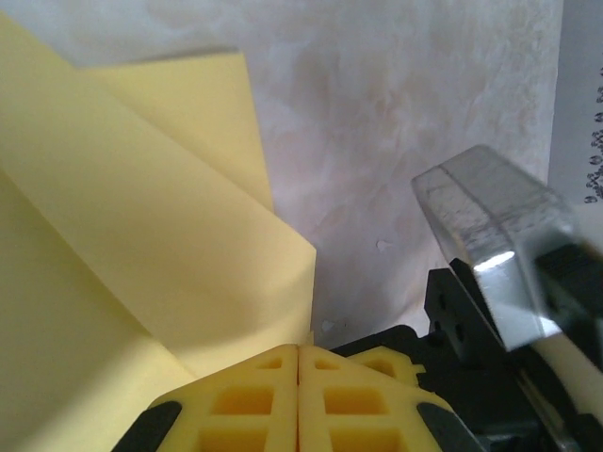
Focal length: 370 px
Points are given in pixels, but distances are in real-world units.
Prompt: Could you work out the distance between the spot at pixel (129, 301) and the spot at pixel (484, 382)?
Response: approximately 10.4 cm

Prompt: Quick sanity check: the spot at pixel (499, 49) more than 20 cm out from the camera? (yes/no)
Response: yes

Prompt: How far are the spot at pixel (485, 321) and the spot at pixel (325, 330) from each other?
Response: approximately 6.3 cm

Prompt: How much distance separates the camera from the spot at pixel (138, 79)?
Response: approximately 9.0 cm

